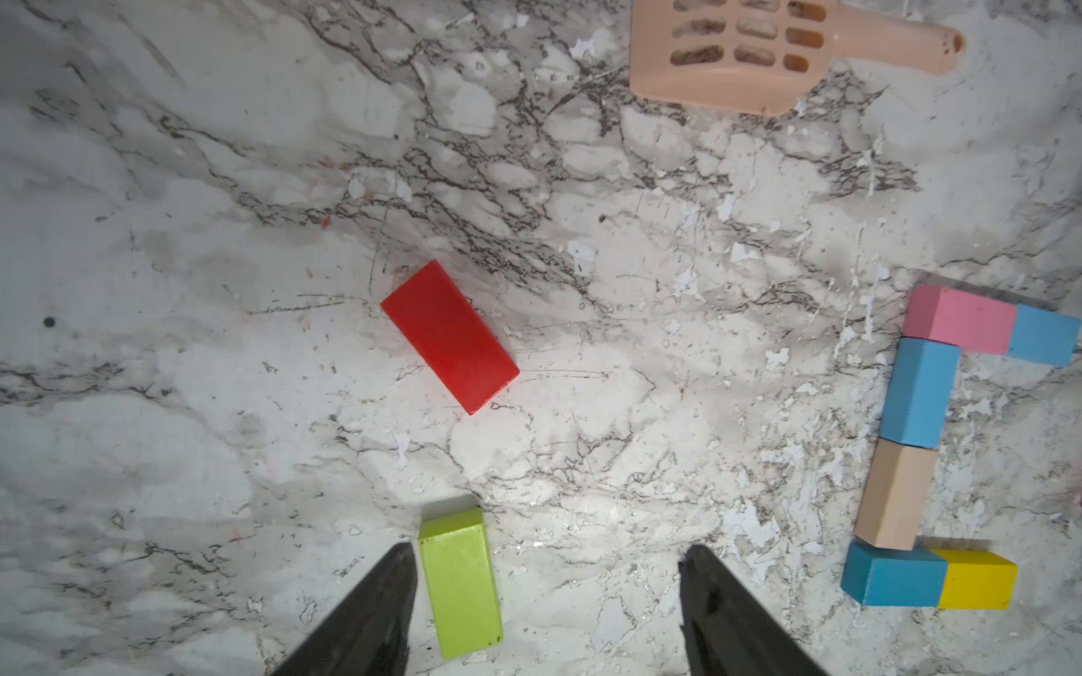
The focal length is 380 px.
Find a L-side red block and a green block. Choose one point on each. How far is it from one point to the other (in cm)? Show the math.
L-side red block: at (430, 311), depth ≈ 16.3 cm
Green block: at (452, 538), depth ≈ 17.6 cm
Gap across the image ≈ 9.8 cm
Depth gap = 17.6 - 16.3 = 1.3 cm
Straight-line distance = √(gap across the image² + depth gap²) = √(9.8² + 1.3²) = 9.9 cm
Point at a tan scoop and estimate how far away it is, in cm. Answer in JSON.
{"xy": [738, 54], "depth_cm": 17.4}
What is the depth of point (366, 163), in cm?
16.8
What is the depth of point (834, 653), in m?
0.248
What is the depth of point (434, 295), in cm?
16.2
